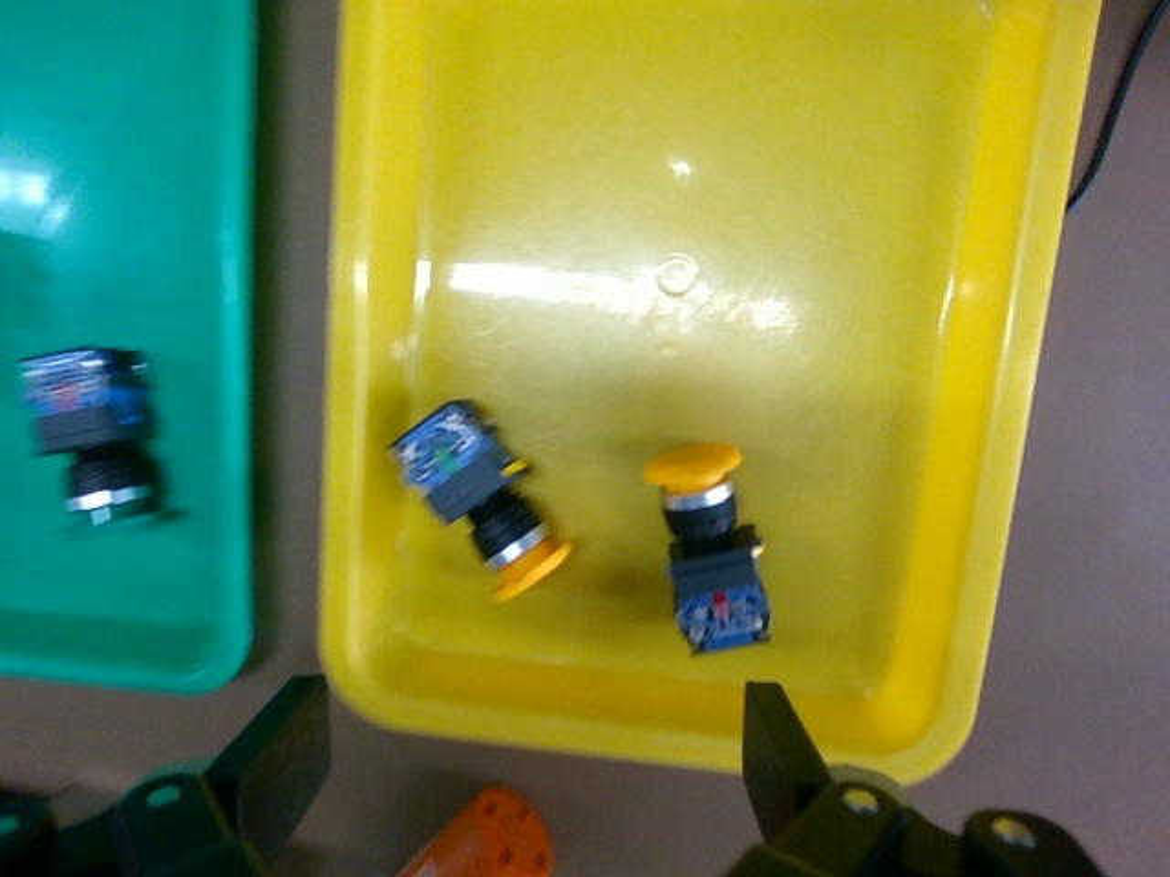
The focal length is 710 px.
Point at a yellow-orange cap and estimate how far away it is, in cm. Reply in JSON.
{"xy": [691, 466], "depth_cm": 27.8}
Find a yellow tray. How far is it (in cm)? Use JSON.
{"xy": [854, 163], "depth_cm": 27.5}
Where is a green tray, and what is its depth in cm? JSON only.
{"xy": [123, 95], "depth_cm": 29.7}
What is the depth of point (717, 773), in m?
0.313
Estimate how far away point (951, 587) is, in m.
0.276
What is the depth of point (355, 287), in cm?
27.2
